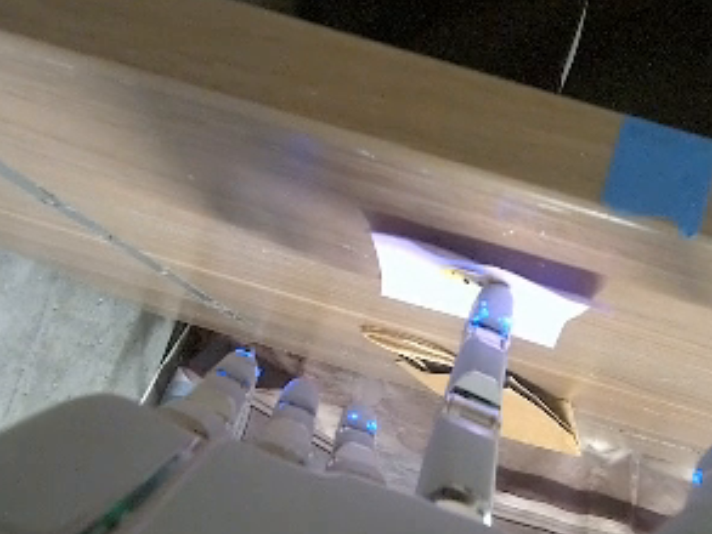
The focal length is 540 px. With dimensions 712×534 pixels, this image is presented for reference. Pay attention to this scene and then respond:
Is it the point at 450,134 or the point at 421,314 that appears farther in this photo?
the point at 421,314

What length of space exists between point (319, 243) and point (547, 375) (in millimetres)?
203

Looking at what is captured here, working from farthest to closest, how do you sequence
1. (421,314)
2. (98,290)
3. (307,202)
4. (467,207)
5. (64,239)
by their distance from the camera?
(98,290) > (64,239) > (421,314) > (307,202) > (467,207)

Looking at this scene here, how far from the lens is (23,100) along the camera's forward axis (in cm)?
17.2

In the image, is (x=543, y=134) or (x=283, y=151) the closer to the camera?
(x=543, y=134)

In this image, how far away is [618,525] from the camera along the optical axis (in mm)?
727

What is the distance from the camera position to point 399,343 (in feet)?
1.210

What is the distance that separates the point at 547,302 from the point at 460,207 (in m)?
0.069

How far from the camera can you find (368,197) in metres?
0.155

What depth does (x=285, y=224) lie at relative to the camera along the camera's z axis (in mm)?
205

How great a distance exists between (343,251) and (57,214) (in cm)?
19.8

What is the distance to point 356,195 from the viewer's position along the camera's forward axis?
15.6cm

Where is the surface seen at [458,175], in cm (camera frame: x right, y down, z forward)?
(2.4, -1.9, 12.6)

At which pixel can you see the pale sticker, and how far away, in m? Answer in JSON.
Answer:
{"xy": [477, 275], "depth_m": 0.181}

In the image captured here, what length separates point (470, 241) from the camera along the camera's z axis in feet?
0.520

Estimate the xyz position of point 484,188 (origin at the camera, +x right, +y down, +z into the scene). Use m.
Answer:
(0.030, -0.017, 0.127)

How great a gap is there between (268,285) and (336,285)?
0.073m

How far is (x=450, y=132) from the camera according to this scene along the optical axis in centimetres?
12.6
